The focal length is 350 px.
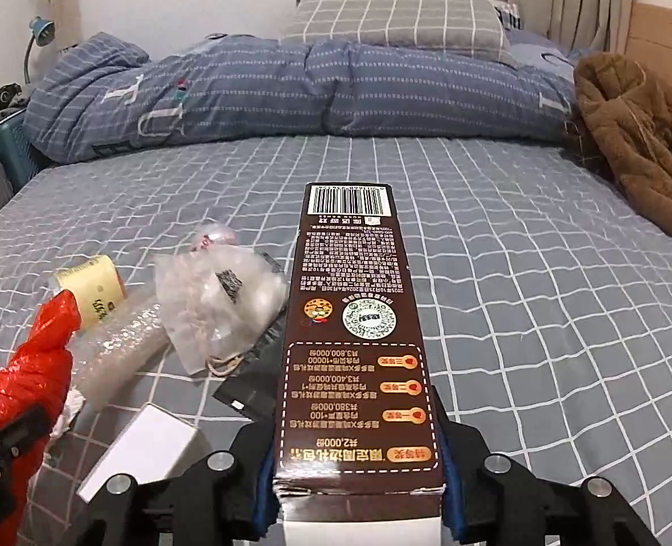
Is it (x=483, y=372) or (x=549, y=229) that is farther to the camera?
(x=549, y=229)

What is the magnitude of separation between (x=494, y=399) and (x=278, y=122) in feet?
2.34

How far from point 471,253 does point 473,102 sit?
1.657ft

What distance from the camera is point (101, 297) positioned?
0.899ft

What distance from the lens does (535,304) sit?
30.9 centimetres

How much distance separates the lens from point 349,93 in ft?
2.28

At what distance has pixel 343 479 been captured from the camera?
7.1cm

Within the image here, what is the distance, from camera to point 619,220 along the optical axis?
459mm

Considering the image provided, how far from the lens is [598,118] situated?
0.55 meters

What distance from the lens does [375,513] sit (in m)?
0.07

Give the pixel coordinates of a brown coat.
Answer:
[668, 167]

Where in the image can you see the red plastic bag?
(24, 384)

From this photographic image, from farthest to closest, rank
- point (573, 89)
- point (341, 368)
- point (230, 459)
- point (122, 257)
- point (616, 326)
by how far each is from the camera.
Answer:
point (573, 89), point (122, 257), point (616, 326), point (341, 368), point (230, 459)

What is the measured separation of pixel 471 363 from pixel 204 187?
511 millimetres

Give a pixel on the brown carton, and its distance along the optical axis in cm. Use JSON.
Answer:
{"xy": [355, 338], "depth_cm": 10.5}

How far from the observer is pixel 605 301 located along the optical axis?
300 millimetres

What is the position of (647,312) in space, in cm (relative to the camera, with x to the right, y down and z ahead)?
(34.9, 3.3, 27.9)

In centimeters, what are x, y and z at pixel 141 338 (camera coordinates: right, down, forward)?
(-16.3, 5.0, 25.7)

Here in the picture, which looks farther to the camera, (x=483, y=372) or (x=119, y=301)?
(x=119, y=301)

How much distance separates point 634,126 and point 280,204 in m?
0.71
